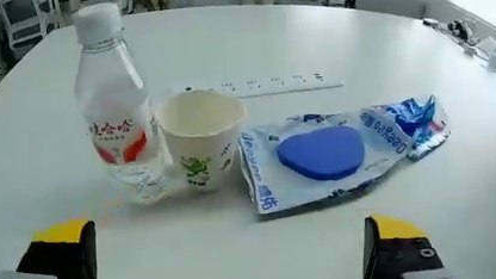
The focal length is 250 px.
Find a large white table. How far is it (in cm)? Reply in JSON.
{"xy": [234, 31], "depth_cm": 61.9}
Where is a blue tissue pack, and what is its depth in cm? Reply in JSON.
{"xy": [413, 117], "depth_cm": 29.2}
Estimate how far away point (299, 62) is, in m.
0.48
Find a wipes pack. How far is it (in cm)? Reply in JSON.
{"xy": [321, 157], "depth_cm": 25.6}
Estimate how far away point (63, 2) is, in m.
4.06
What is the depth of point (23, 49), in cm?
231.2
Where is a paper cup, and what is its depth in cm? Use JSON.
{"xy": [202, 137], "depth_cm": 18.5}
